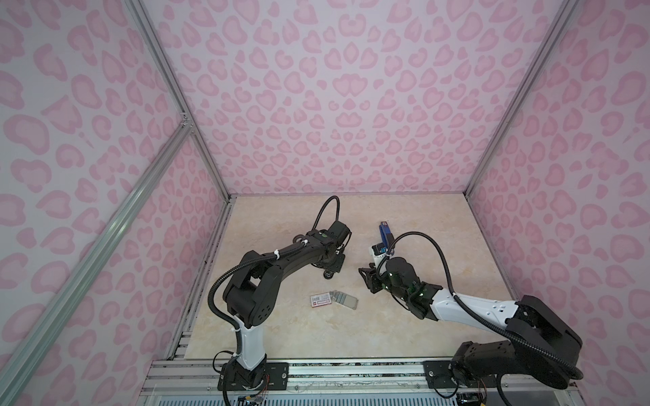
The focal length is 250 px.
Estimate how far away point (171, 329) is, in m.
0.875
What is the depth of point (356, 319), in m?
0.863
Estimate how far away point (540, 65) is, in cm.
80.4
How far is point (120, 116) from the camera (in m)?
0.673
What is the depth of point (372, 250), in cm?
76.6
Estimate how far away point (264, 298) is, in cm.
48.9
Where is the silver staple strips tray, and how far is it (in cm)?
(344, 299), 90.0 cm
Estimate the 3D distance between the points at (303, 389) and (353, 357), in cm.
17.3
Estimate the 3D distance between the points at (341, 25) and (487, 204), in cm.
92.7
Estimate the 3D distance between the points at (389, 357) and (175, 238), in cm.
82.7
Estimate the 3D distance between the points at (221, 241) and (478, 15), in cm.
118.7
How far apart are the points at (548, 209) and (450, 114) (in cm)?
47.1
